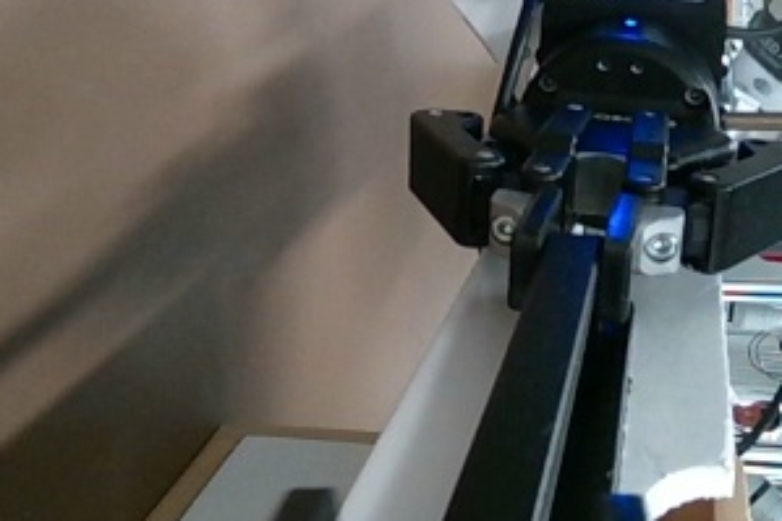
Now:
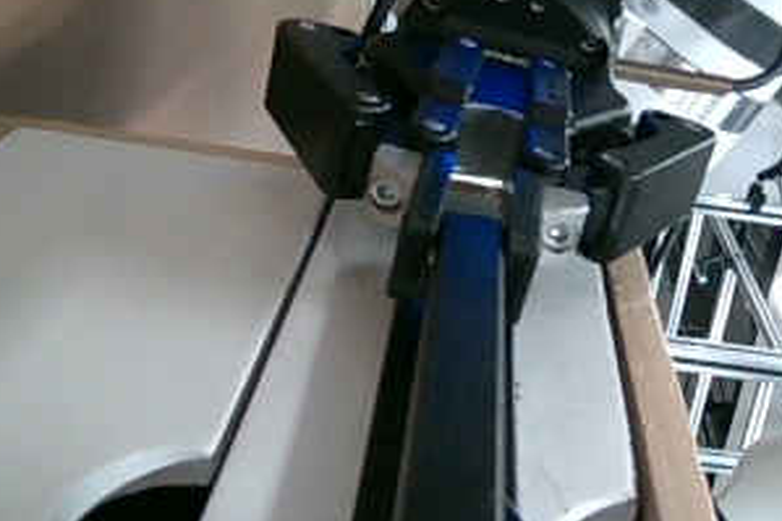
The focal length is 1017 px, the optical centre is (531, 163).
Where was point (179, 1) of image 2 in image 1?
[369, 256]
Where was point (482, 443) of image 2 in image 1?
on the gripper
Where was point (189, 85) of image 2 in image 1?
[386, 317]
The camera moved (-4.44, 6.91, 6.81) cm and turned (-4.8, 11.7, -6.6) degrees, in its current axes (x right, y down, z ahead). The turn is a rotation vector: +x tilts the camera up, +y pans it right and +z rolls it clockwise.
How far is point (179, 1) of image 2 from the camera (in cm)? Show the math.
Match in image 1: (369, 256)
Lens distortion: small
With the camera's turn undone = (369, 256) rotated by (4.8, -11.7, 6.6) degrees = (142, 141)
Disparity in y = 141 - 1 = 140 px
Pixels from centre = 141 - 163 = -22 px
Depth = (focal length · move down - pixels from centre · move ahead) / disparity = (1017 · 6.91 - (-22) · 6.81) / 140 = (7027.47 - (-149.82)) / 140 = 7177.29 / 140 = 51.3 cm
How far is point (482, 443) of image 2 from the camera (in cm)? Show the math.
Match in image 1: it moves with the camera, so can't triangulate
Estimated depth ≈ 13.7 cm
